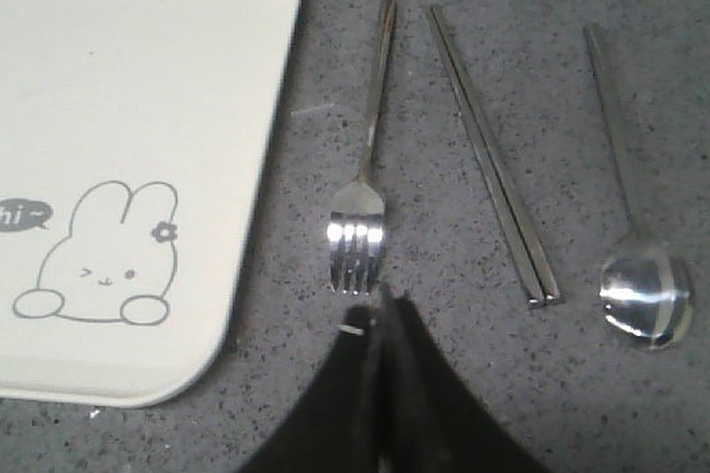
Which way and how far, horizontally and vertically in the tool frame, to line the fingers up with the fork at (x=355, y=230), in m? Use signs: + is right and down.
[-0.011, 0.058]
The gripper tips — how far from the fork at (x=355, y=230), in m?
0.183
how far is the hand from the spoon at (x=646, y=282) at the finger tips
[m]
0.196
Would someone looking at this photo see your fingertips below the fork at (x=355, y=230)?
yes
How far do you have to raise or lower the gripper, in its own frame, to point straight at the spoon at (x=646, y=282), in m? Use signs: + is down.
0.069
